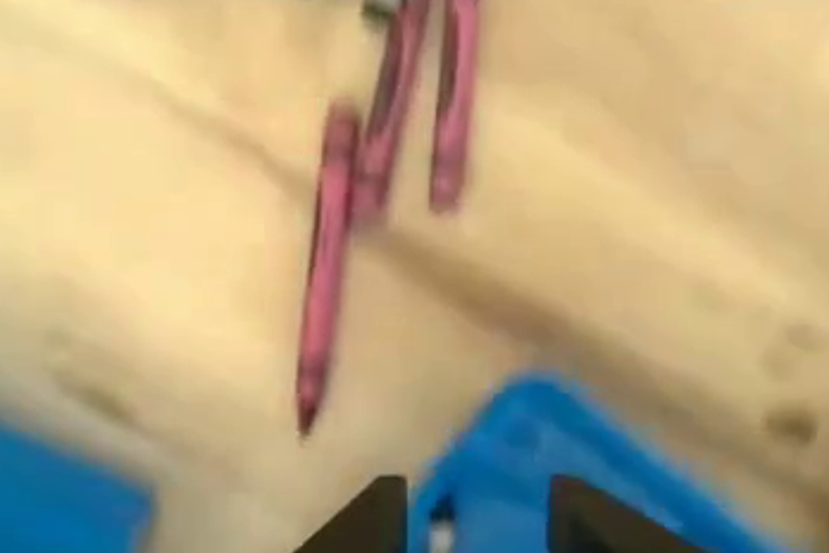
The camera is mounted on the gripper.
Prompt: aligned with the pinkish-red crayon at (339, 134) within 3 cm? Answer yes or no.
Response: no

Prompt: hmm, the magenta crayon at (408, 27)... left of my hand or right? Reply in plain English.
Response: left

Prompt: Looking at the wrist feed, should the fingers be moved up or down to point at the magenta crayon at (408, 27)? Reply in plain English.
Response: Up, as the camera sees it.

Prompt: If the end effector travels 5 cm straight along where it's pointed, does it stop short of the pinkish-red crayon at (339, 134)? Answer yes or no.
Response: yes

